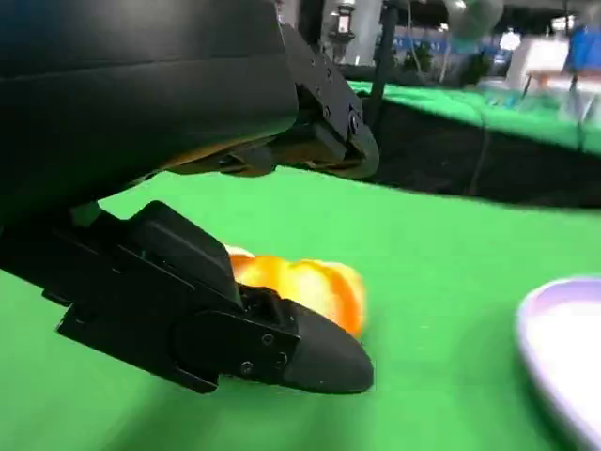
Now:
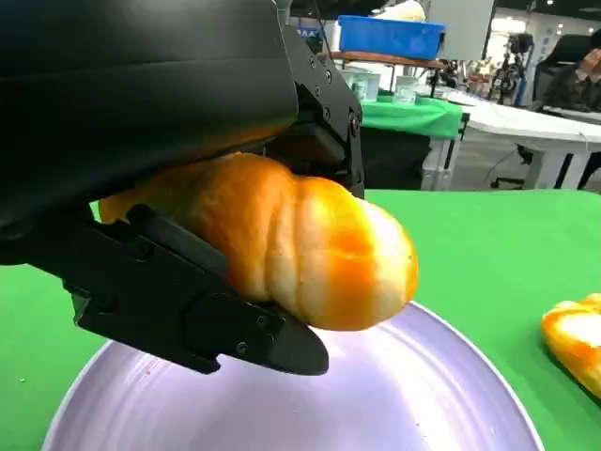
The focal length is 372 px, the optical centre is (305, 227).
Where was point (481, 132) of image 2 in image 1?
out of view
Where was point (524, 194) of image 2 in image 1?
out of view
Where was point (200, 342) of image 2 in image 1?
on the gripper
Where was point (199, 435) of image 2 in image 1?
out of view
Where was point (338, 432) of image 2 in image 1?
out of view
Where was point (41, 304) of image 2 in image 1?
[386, 274]
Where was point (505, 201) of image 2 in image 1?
out of view
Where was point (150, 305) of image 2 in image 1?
on the gripper
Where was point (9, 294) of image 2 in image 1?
[357, 261]
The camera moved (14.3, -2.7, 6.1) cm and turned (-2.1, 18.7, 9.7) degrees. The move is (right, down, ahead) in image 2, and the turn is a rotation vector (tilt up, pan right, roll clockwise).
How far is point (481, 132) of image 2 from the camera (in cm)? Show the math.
Same point in image 1: out of view, so can't triangulate
Estimated depth ≈ 93.3 cm
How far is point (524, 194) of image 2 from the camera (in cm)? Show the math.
Same point in image 1: out of view, so can't triangulate
Estimated depth ≈ 54.5 cm
